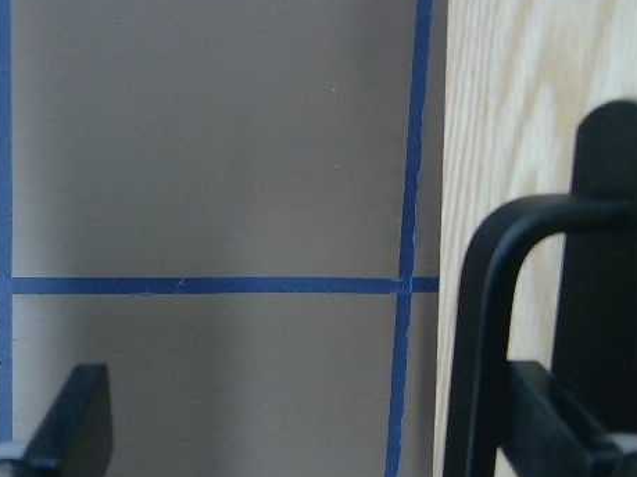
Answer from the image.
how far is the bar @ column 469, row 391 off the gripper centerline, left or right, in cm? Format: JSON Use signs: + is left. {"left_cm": -3.5}
